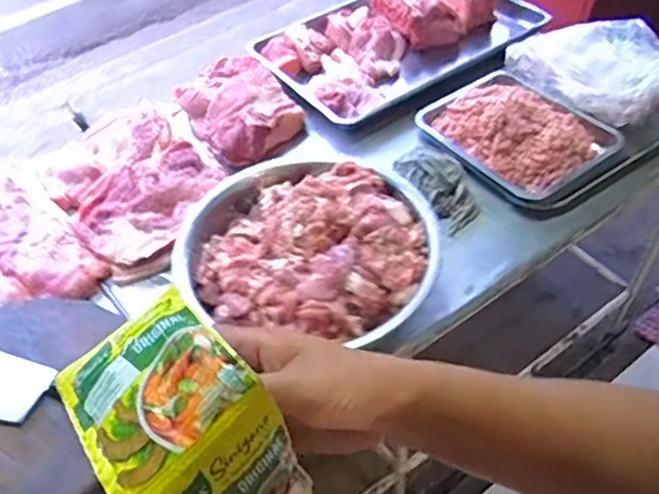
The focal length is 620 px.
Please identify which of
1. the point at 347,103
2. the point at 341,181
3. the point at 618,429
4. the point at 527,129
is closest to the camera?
the point at 618,429

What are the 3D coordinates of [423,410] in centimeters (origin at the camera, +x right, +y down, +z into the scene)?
(5.6, 9.7, 37.2)

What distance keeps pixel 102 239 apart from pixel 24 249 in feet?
0.428

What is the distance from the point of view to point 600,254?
1910mm

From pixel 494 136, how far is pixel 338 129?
0.319m

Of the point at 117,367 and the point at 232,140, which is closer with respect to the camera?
the point at 117,367

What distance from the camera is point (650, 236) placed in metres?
1.979

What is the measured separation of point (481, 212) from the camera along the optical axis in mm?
1065

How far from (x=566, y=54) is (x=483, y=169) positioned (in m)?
0.293

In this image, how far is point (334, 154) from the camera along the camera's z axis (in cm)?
126.8

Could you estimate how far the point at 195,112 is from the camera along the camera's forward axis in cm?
124.7

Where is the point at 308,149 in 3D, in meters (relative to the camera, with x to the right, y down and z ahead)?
(-0.044, -0.199, 1.266)

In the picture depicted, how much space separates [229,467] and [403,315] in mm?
528

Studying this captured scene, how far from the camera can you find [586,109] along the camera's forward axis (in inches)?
45.85

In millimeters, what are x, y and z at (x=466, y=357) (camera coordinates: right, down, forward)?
(400, 322, 1834)

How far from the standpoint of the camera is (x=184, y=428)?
11.88 inches

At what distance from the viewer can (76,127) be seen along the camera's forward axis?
256.2cm

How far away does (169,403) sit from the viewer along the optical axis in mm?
312

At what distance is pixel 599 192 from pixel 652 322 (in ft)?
2.589

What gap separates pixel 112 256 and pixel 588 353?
128.1cm

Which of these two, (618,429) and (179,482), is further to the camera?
(618,429)

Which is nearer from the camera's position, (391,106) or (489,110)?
(489,110)

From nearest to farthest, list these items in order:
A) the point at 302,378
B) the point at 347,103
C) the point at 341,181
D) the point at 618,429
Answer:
the point at 302,378 < the point at 618,429 < the point at 341,181 < the point at 347,103
